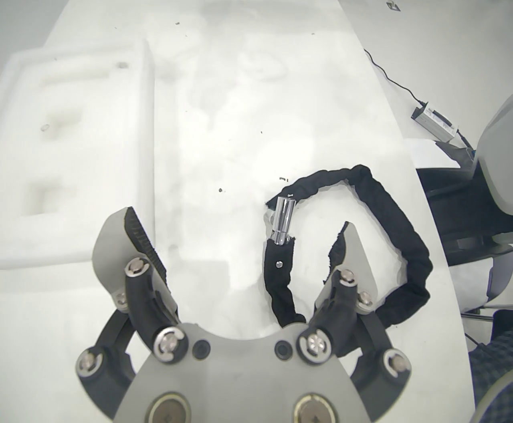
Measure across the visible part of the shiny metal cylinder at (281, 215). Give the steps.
True span ≈ 4.8 cm
Edge pixels: (276, 243), (286, 197)
Span in pixels = √((286 − 276)² + (243 − 197)²) = 47 px
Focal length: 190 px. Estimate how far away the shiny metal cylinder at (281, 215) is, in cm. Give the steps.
Distance from the camera = focal length × true span / span in pixels = 190 × 4.8 / 47 = 19.4 cm
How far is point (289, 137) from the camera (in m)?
0.274
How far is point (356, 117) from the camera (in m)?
0.297
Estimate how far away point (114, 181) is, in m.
0.196
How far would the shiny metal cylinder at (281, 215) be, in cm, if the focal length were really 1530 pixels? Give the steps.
Distance from the camera = focal length × true span / span in pixels = 1530 × 4.8 / 47 = 156.3 cm
